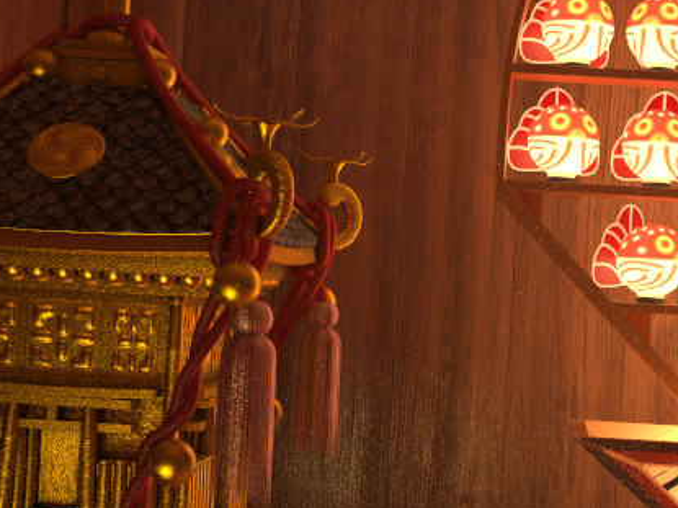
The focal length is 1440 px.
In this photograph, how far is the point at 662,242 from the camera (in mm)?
2672

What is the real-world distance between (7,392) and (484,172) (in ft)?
5.85

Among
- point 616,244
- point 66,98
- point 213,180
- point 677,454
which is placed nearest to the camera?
point 213,180

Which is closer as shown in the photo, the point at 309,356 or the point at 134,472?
the point at 134,472

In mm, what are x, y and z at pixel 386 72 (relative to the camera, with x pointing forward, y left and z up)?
(3388, -112, 423)

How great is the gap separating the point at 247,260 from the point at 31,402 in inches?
12.8

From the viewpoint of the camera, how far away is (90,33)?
1.90 metres

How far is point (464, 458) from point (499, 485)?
10cm

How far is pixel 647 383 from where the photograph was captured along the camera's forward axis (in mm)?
3283

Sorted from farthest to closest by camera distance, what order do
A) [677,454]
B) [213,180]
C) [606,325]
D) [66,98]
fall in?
[606,325] > [677,454] > [66,98] > [213,180]

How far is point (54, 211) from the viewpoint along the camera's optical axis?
5.53ft

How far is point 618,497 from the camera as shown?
10.8 ft

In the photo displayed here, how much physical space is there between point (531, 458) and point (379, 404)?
375mm

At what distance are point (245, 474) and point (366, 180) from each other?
1.85 m

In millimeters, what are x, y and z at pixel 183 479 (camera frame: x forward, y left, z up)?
(1627, 170, -250)

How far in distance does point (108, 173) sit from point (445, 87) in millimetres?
1741

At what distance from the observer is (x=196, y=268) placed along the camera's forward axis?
5.56 ft

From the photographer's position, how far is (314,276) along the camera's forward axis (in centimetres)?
210

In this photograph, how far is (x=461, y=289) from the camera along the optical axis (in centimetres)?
335

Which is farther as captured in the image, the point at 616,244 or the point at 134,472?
the point at 616,244

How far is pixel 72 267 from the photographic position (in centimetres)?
172

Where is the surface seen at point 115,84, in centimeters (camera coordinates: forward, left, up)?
(186, 28, 21)

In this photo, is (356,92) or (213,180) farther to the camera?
(356,92)
